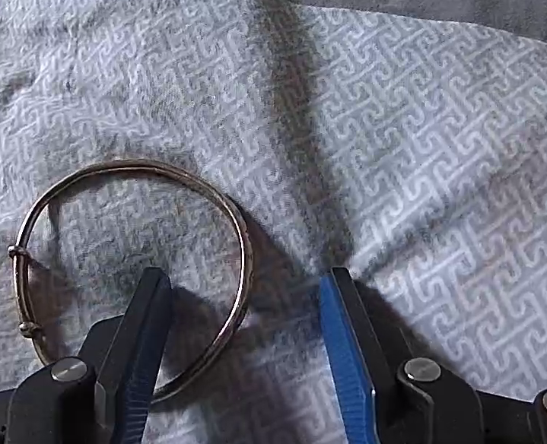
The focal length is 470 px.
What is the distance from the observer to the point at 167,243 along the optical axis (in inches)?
4.56

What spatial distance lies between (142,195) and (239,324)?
44 millimetres

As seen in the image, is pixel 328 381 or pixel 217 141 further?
pixel 217 141

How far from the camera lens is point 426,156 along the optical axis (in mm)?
113

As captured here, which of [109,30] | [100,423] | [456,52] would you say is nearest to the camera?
[100,423]

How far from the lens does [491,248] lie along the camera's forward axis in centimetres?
10.0

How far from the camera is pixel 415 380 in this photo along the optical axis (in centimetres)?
7.7

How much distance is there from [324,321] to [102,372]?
0.05 metres

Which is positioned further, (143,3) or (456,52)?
(143,3)

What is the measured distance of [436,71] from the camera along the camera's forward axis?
12.2cm

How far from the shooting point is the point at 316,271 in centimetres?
10.8

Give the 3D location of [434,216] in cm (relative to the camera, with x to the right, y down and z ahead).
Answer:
(3.8, -0.1, 10.6)

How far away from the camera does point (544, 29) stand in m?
0.12

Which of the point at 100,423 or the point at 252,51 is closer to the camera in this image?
the point at 100,423

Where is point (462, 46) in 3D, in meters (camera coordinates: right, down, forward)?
(0.057, -0.050, 0.124)

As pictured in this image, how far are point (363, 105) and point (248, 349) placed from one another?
0.227ft

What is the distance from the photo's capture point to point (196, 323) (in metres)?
0.11

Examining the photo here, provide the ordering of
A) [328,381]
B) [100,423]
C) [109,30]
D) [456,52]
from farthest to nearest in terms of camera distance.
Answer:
[109,30] > [456,52] > [328,381] > [100,423]

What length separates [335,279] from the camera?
10.2 cm

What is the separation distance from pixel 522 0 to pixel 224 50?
10.3 cm

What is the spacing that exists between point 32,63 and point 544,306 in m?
0.18

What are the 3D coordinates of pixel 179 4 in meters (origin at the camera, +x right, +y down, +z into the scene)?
(-0.032, -0.074, 0.146)

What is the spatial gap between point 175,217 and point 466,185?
7.3 centimetres
